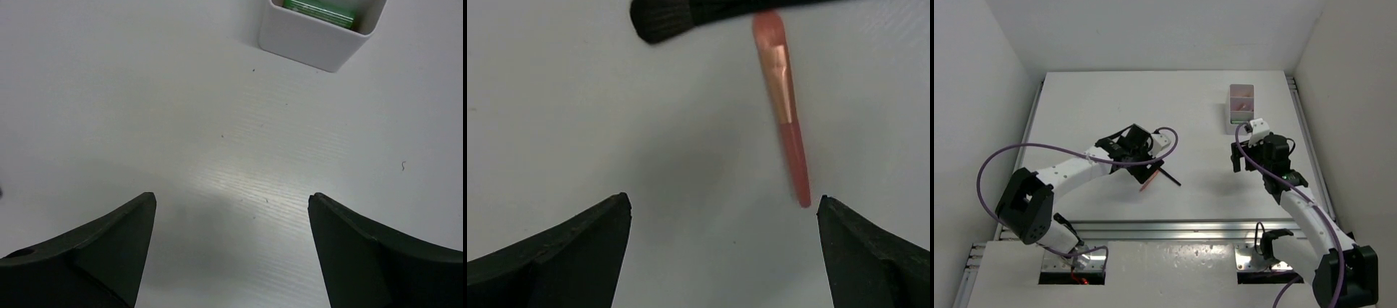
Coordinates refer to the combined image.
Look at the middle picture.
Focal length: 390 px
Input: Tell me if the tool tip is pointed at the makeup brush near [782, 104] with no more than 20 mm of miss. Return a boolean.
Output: false
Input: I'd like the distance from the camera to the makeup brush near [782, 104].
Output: around 206 mm
